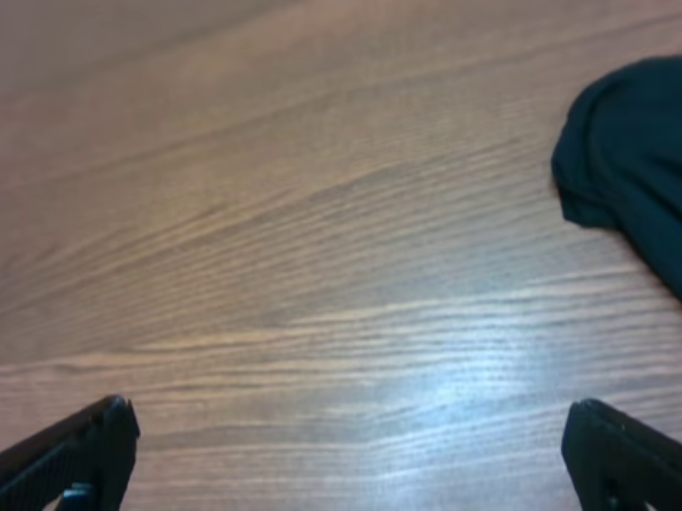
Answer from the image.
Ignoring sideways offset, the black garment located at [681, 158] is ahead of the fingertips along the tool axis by 217 mm.
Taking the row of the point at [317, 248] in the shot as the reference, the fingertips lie below it.
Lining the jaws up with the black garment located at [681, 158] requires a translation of 208 mm right and 6 mm up.
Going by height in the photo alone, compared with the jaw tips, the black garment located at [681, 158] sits higher.
